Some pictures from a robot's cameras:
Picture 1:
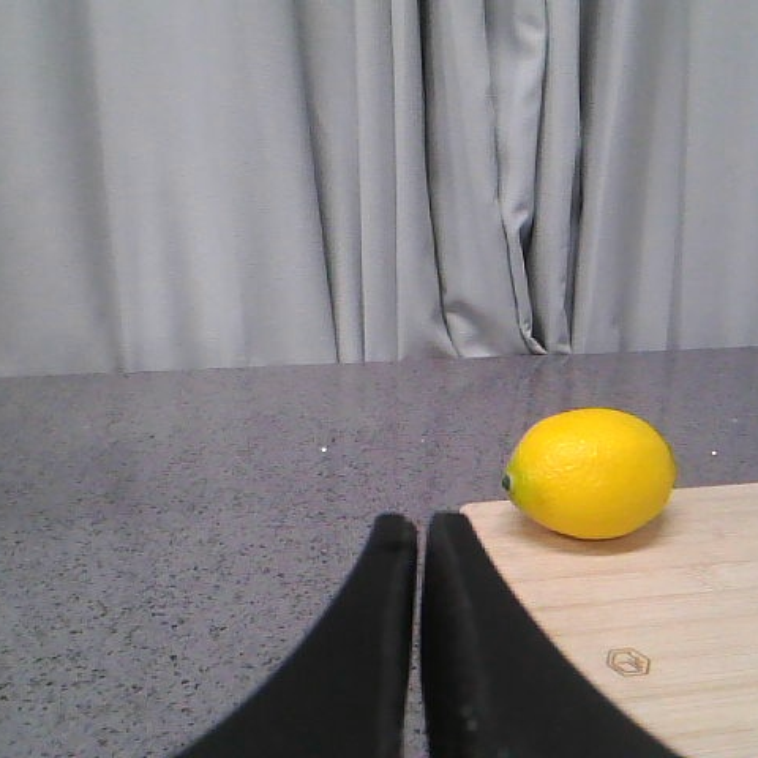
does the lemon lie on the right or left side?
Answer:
Right
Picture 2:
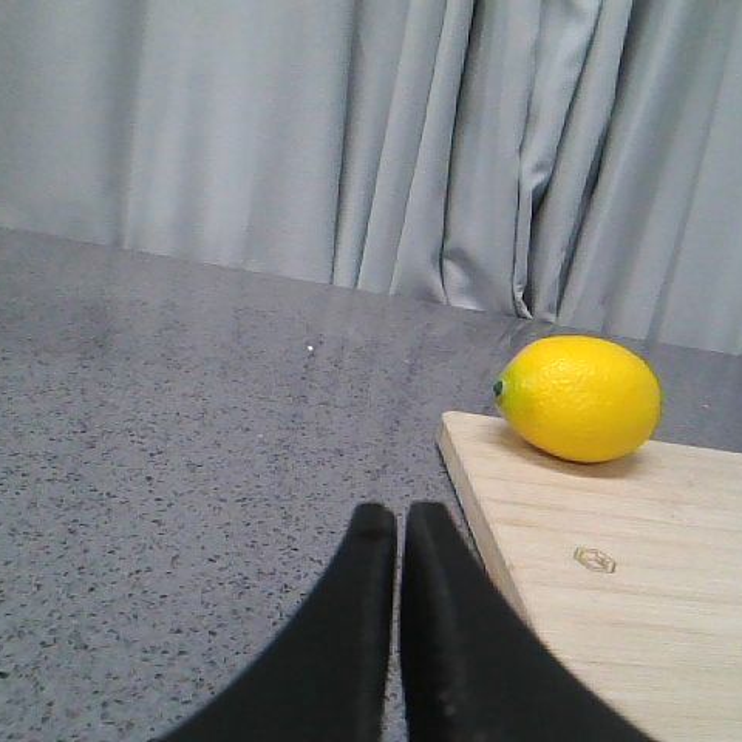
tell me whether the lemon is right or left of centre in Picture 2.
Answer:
Right
